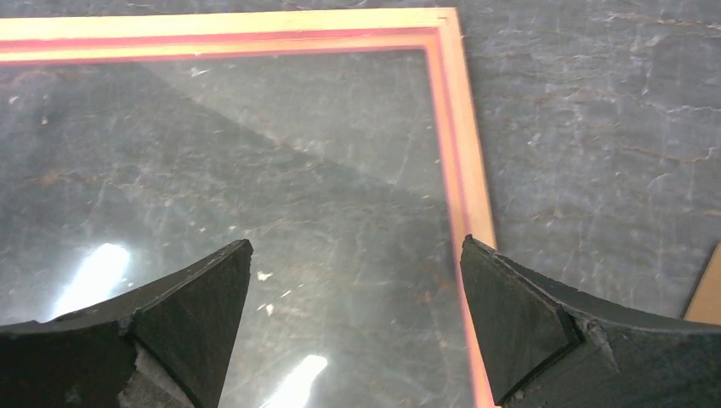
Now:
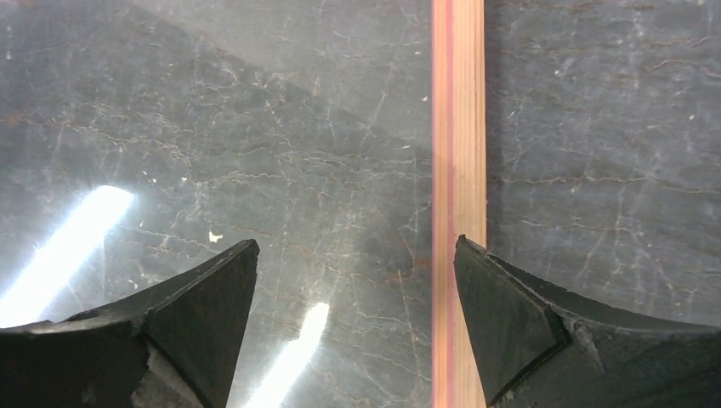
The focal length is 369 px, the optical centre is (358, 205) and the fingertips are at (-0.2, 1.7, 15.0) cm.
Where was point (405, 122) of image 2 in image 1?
[424, 178]
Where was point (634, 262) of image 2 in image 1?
[594, 272]
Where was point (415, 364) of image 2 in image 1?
[445, 365]
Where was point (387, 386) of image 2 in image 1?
[424, 386]
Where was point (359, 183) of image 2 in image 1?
[389, 225]
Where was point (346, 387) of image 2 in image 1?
[390, 391]
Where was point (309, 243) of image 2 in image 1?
[351, 275]
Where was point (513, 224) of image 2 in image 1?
[510, 250]
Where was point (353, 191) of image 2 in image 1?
[385, 232]
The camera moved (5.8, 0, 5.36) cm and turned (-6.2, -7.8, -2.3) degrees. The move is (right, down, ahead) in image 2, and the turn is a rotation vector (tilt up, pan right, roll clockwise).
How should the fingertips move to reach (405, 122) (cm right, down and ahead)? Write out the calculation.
Match in image 1: (424, 178)
Lens distortion: small
Without the rotation = (424, 178) rotated by (6.2, 7.8, 2.3) degrees = (481, 140)
Parallax in x = 481 − 405 = 76 px
Pixels from centre = 481 − 358 = 123 px
Depth = (focal length × move right − pixels from centre × move ahead) / parallax = (369 × 5.8 − 123 × 5.36) / 76 = (2140.2 − 659.28) / 76 = 1480.92 / 76 = 19.5 cm
Right of the camera = (x − centre x) × depth / focal length = (405 − 358) × 19.5 / 369 = 2.5 cm
Down from the camera = (y − centre y) × depth / focal length = (122 − 205) × 19.5 / 369 = -4.4 cm
Offset = (right, down, depth) − fingertips = (2.5, -4.4, 19.5) − (-0.2, 1.7, 15.0) = (2.7, -6.1, 4.5) cm
If I closed now, would that point be between the fingertips? no
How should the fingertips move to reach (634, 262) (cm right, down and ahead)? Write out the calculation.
Match in image 1: (594, 272)
Lens distortion: small
Without the rotation = (594, 272) rotated by (6.2, 7.8, 2.3) degrees = (665, 247)
Parallax in x = 665 − 634 = 31 px
Pixels from centre = 665 − 358 = 307 px
Depth = (focal length × move right − pixels from centre × move ahead) / parallax = (369 × 5.8 − 307 × 5.36) / 31 = (2140.2 − 1645.52) / 31 = 494.68 / 31 = 16.0 cm
Right of the camera ≈ 12.2 cm
Down from the camera ≈ 2.5 cm
Offset = (right, down, depth) − fingertips = (12.2, 2.5, 16.0) − (-0.2, 1.7, 15.0) = (12.4, 0.8, 1.0) cm
If I closed now, would that point be between the fingertips? no
